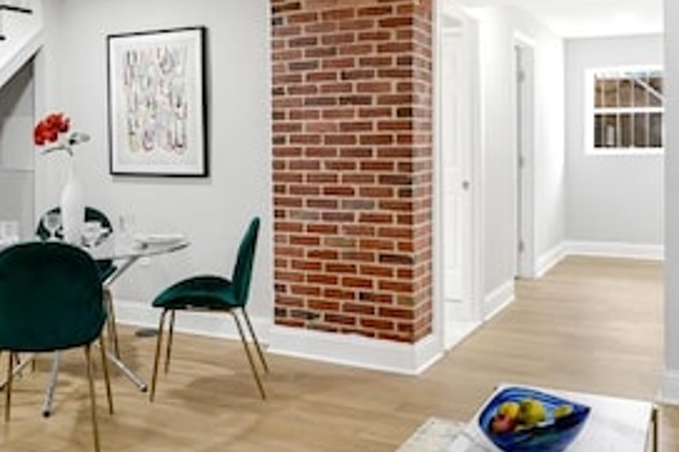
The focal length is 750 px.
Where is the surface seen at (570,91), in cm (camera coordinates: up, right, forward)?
(149, 250, 819)

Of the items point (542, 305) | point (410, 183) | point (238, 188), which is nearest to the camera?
point (410, 183)

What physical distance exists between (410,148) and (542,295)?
2.67 meters

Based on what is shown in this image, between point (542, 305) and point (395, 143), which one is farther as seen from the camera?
point (542, 305)

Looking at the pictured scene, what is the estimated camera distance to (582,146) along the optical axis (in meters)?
8.24

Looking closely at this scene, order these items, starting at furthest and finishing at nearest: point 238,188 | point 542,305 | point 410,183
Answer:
1. point 542,305
2. point 238,188
3. point 410,183

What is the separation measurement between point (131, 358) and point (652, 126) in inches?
232

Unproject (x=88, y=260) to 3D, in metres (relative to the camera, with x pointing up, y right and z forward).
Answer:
(-0.13, -1.00, 3.01)

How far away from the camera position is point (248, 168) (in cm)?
475

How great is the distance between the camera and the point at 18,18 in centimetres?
524

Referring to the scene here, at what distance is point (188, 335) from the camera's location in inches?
195

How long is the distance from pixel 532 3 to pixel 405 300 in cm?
253

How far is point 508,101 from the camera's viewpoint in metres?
5.81

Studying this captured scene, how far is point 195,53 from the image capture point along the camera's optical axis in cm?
480

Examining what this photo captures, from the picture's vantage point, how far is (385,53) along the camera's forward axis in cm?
405

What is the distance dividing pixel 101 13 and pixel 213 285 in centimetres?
248

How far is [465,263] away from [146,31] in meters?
2.71

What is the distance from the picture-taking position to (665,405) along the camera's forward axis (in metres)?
3.75

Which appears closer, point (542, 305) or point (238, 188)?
point (238, 188)

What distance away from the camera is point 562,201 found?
8226 mm

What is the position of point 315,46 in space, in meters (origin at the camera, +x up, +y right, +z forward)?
(1.04, -0.14, 4.25)

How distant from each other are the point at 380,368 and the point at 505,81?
2.65 m
